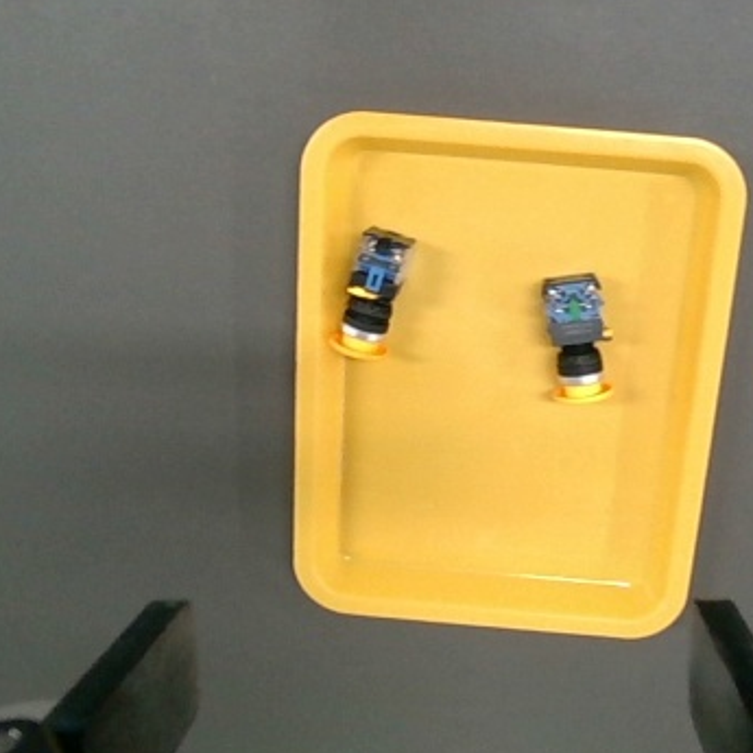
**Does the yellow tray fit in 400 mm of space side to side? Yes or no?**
Yes.

